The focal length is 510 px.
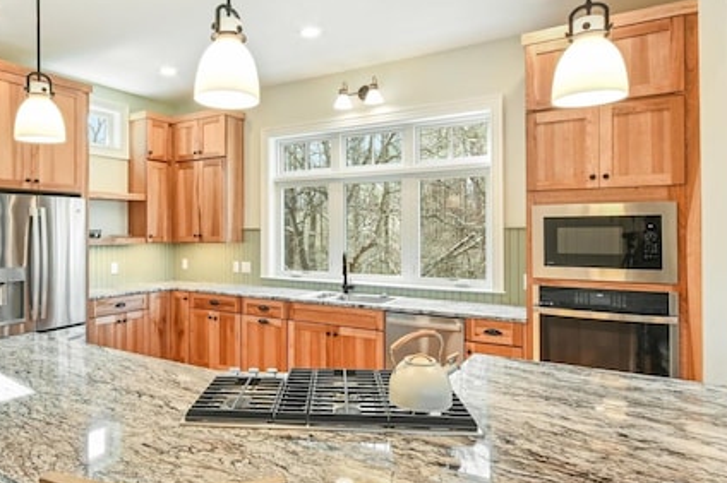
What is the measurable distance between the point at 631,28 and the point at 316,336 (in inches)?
115

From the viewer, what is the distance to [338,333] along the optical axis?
13.1 ft

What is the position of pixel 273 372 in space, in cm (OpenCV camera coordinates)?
(-33, 47, 182)

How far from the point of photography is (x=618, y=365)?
313 cm

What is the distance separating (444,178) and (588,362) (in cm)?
178

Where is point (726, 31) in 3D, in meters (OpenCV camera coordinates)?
(1.82, -1.08, 2.85)

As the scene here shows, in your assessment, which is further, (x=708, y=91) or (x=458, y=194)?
(x=458, y=194)

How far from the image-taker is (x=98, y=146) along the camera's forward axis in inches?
185

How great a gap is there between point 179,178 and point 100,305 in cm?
163

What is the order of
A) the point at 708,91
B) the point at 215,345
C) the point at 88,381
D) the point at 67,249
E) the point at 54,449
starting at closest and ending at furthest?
1. the point at 54,449
2. the point at 88,381
3. the point at 708,91
4. the point at 67,249
5. the point at 215,345

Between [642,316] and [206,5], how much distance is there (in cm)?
317

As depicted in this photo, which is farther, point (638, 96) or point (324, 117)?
point (324, 117)

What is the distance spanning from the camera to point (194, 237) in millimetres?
5041

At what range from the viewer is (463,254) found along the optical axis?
4262 mm

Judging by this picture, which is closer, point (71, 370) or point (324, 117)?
point (71, 370)

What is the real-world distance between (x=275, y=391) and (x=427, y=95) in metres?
3.21

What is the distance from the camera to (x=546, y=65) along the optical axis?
10.8 ft

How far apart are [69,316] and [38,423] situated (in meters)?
2.70

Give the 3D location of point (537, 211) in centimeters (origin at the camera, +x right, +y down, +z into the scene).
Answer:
(105, -19, 333)

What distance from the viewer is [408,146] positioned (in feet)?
14.6

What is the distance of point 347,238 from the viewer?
4.74m

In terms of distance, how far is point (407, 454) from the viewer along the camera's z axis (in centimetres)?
129

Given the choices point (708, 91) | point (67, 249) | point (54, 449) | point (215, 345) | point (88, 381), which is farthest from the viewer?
point (215, 345)
